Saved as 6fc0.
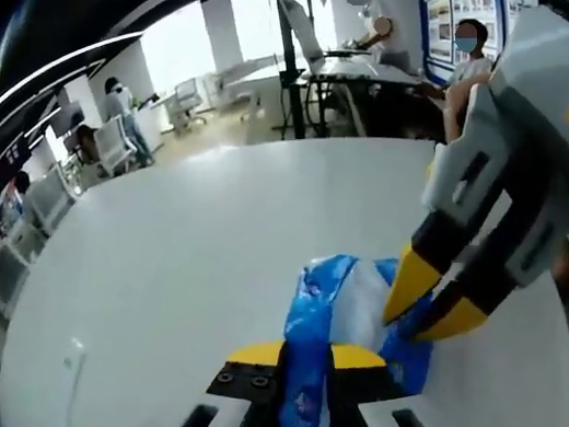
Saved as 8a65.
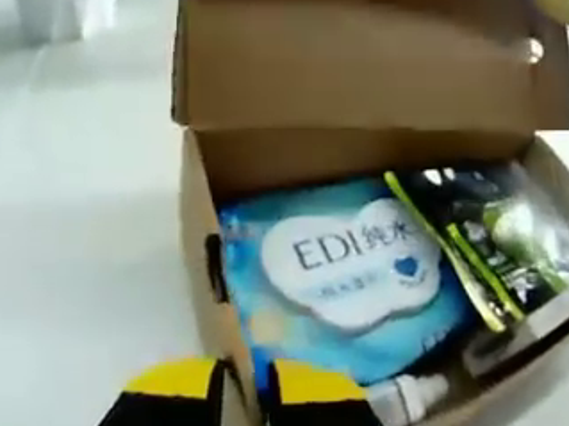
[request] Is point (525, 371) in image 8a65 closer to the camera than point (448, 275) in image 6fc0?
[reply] Yes
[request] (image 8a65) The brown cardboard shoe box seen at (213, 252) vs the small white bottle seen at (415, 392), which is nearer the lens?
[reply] The brown cardboard shoe box
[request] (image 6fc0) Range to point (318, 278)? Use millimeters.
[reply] Approximately 140 millimetres
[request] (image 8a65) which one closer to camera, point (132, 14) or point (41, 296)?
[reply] Point (41, 296)
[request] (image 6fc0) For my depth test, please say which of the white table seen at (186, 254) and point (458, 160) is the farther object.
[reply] The white table seen at (186, 254)
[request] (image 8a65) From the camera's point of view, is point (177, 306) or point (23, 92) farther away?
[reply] Point (23, 92)
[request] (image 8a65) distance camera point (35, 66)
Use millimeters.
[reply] Approximately 327 millimetres
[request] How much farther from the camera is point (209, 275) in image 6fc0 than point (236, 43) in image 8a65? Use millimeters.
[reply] 65 millimetres
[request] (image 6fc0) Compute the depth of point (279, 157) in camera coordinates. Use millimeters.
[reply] Approximately 396 millimetres
